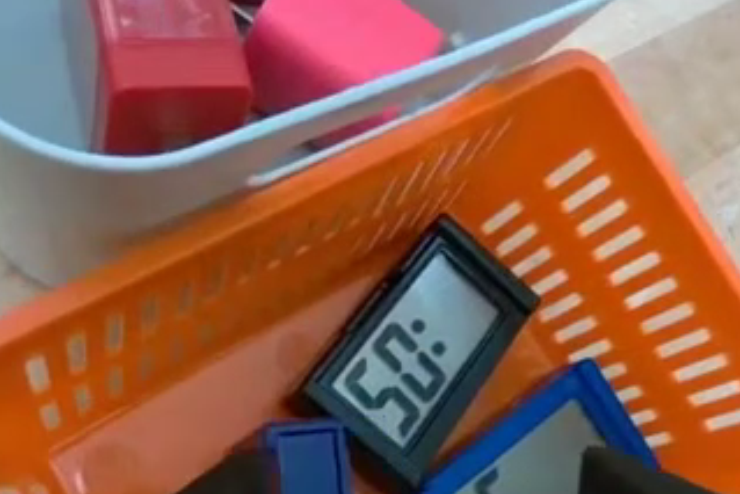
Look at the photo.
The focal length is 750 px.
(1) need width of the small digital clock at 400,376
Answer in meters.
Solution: 0.035
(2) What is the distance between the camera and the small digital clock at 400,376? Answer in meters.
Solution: 0.183
